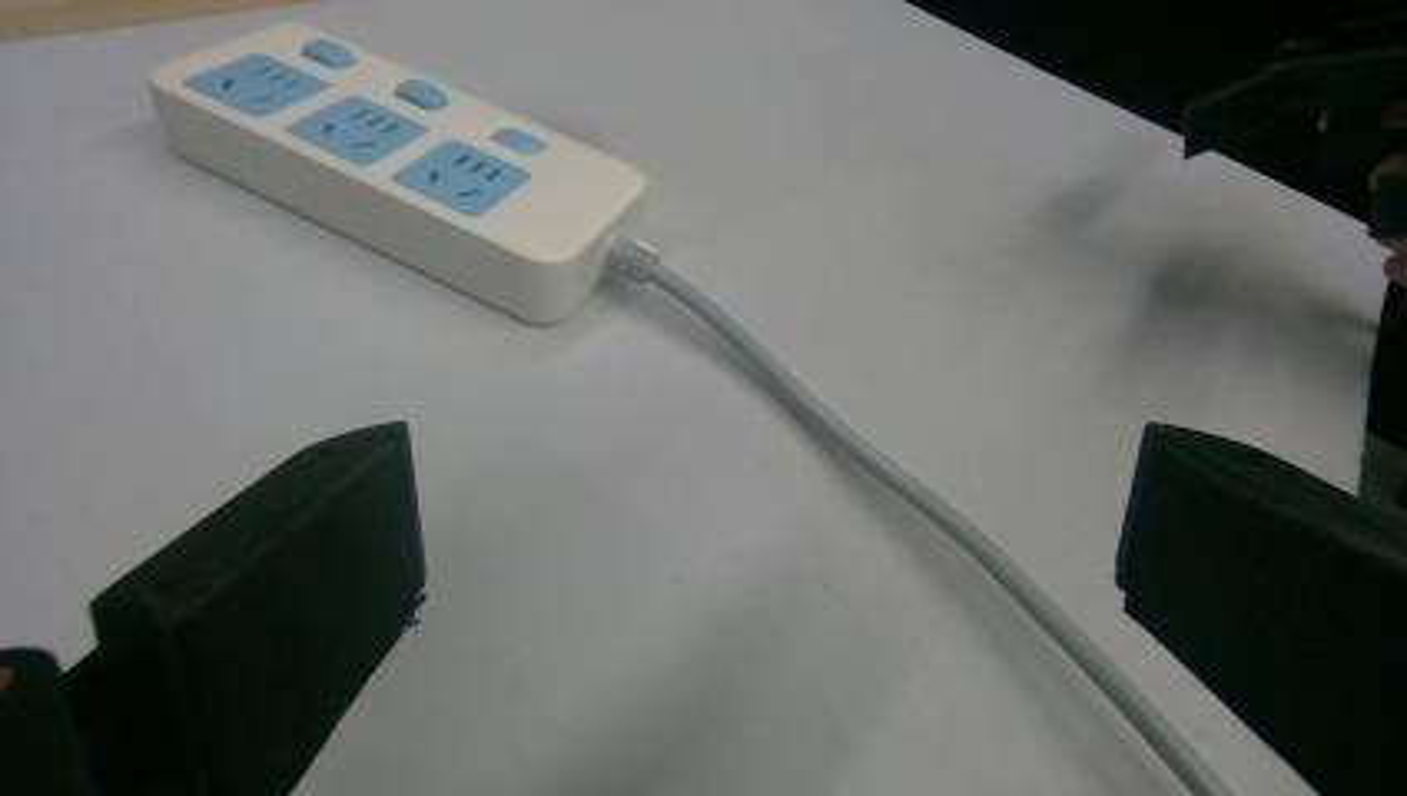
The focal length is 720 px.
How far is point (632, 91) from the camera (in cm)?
36.9
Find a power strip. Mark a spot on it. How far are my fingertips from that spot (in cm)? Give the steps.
Where the fingertips would meet: pixel (765, 446), depth ~ 11.4 cm
Power strip: pixel (433, 174), depth ~ 23.9 cm
Forward = object depth - fingertip depth = 23.9 - 11.4 = 12.5 cm
Right of the fingertips ~ -10.0 cm
Down from the fingertips ~ -8.2 cm
Total distance = sqrt(forward**2 + right**2 + down**2) = sqrt(12.5**2 + (-10.0)**2 + (-8.2)**2) = 18.0 cm
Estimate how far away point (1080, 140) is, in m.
0.449
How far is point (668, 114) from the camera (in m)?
0.360
